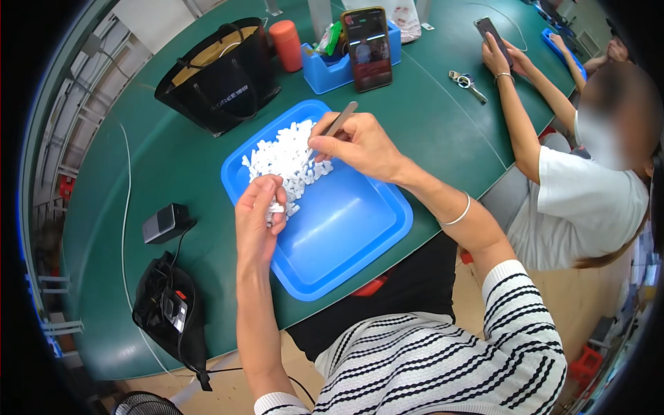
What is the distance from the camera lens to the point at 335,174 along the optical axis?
34.7 centimetres

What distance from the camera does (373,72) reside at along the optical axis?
0.34m

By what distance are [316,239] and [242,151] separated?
0.20m

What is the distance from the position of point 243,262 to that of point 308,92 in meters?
0.34

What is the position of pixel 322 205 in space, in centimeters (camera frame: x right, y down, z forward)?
(-3.5, 0.1, 34.6)

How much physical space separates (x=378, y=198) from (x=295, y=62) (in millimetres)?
326

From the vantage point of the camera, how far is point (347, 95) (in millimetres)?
376

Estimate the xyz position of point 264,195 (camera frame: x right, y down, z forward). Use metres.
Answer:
(-0.102, -0.012, 0.261)

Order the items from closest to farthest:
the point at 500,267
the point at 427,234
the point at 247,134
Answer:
the point at 500,267 < the point at 427,234 < the point at 247,134

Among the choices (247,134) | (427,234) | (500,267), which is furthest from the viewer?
(247,134)

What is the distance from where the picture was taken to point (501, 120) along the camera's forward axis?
1.143 feet

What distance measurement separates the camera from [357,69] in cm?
32.5

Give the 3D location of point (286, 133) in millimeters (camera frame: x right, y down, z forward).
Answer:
(-102, -125, 350)

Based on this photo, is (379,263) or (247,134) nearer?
(379,263)

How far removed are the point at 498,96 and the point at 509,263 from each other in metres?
0.38

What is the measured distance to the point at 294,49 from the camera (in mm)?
331

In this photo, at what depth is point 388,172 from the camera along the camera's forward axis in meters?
0.24

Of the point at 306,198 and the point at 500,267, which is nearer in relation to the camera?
the point at 500,267

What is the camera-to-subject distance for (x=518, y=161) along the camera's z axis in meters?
0.32

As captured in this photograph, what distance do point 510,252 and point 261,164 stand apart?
1.470ft

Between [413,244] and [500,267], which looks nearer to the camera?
[500,267]

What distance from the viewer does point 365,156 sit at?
235 millimetres

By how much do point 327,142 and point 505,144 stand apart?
1.256ft
